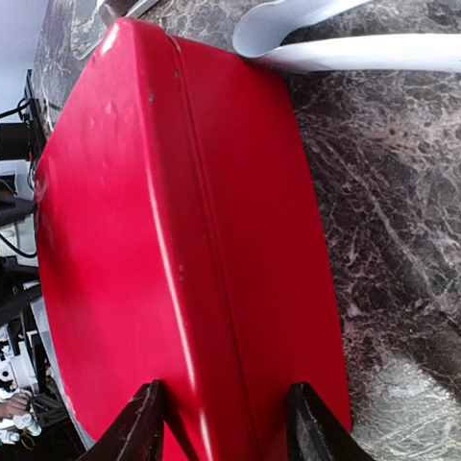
Q: How far ahead along the tool axis is the red box located at (185,264) from the TCP (centimetres)?
A: Around 0.6 centimetres forward.
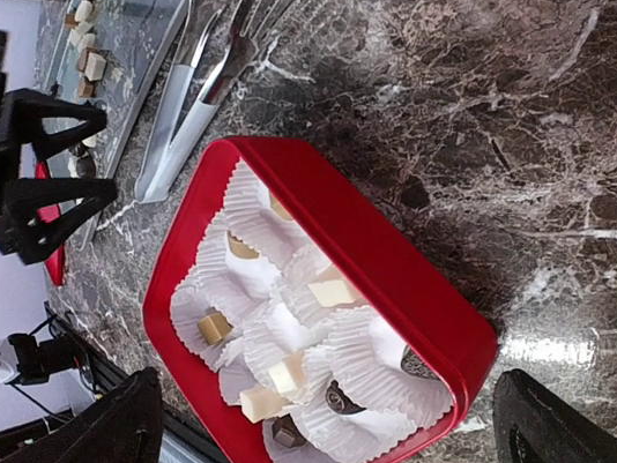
Q: How far ahead along the tool axis is the chocolate located at (341,404) from the TCP (centimetres)?
A: Around 7.9 centimetres forward.
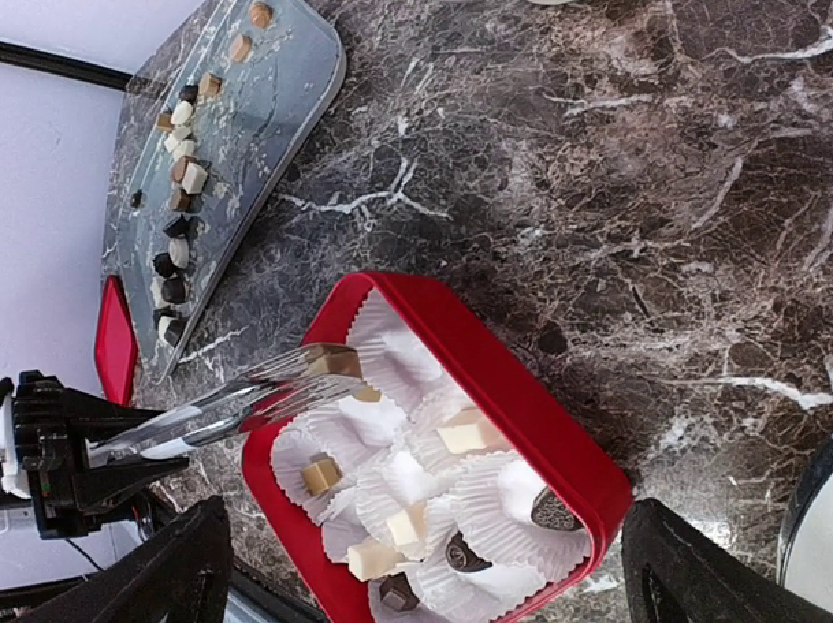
Q: How far ahead along the tool axis is the tray located at (250,127) from the TCP (centimetres)?
A: Around 36.4 centimetres forward.
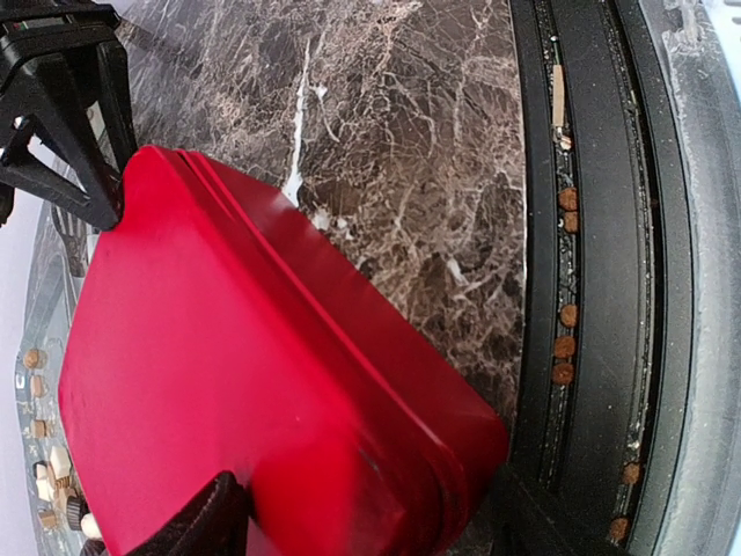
Q: How far ahead along the tool axis is the red box located at (235,348) from the TCP (centimetres)?
A: Around 1.7 centimetres forward.
